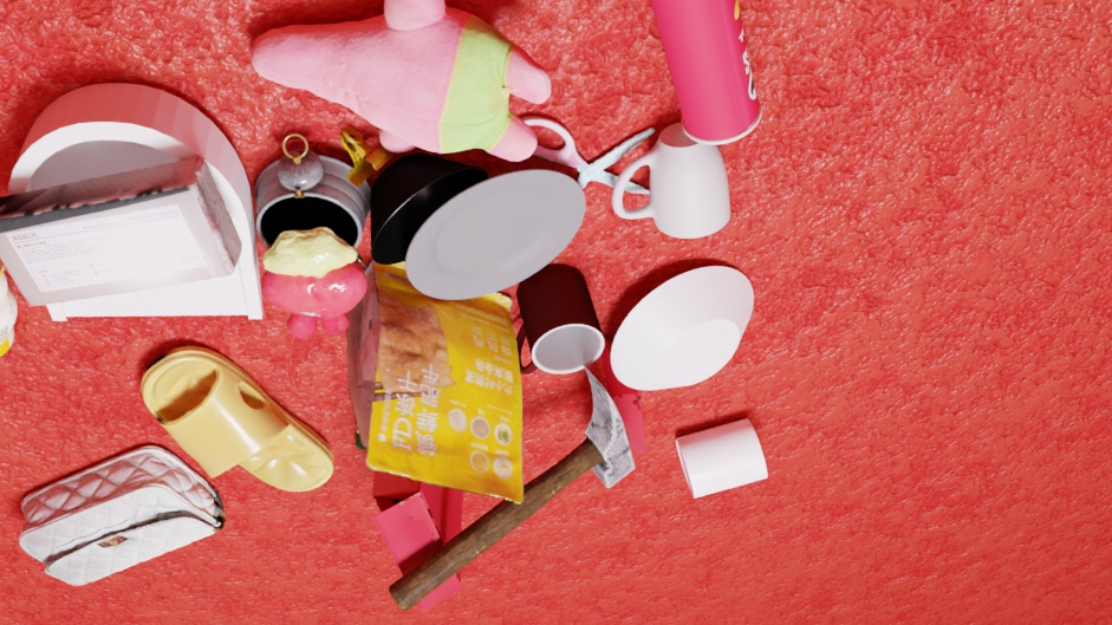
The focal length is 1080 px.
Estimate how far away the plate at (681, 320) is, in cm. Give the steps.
Edges: (617, 379), (749, 281)
True span ~ 17.5 cm
Span in pixels = sqrt((749 - 617)**2 + (379 - 281)**2) = 164 px
Distance from the camera = focal length * true span / span in pixels = 1080 * 17.5 / 164 = 115.2 cm
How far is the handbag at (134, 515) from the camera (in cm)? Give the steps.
Edges: (23, 550), (205, 479)
True span ~ 21.7 cm
Span in pixels = sqrt((205 - 23)**2 + (550 - 479)**2) = 195 px
Distance from the camera = focal length * true span / span in pixels = 1080 * 21.7 / 195 = 120.2 cm
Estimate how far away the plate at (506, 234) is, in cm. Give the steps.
Edges: (409, 282), (581, 187)
True span ~ 18.1 cm
Span in pixels = sqrt((581 - 409)**2 + (282 - 187)**2) = 196 px
Distance from the camera = focal length * true span / span in pixels = 1080 * 18.1 / 196 = 99.7 cm
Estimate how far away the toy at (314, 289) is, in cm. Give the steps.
Edges: (310, 228), (309, 337)
True span ~ 9.5 cm
Span in pixels = sqrt((310 - 309)**2 + (337 - 228)**2) = 109 px
Distance from the camera = focal length * true span / span in pixels = 1080 * 9.5 / 109 = 94.1 cm
